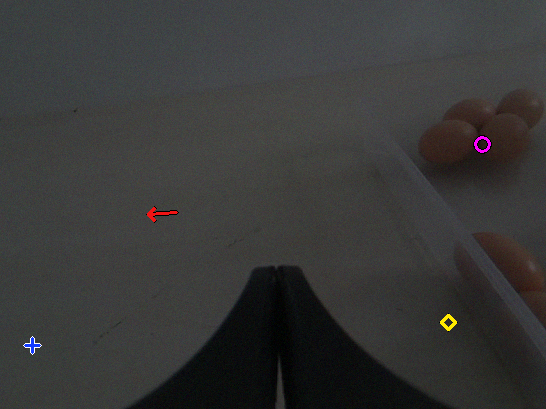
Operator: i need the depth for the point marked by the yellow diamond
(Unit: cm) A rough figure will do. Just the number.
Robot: 28
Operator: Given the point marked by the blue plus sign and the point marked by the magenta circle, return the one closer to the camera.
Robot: point marked by the blue plus sign
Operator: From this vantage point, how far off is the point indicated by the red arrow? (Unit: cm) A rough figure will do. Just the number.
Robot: 41
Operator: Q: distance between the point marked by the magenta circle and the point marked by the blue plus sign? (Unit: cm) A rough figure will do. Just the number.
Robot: 42
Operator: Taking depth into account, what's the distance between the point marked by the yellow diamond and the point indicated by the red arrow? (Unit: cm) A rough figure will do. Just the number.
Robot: 28
